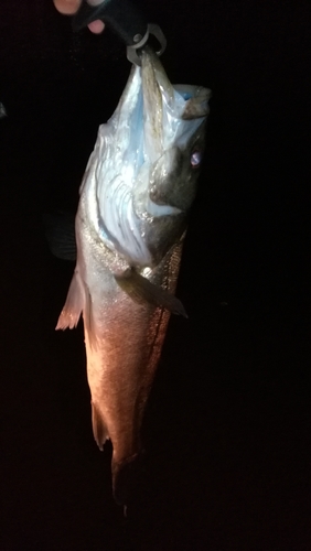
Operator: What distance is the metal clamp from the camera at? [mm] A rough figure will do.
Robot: 714
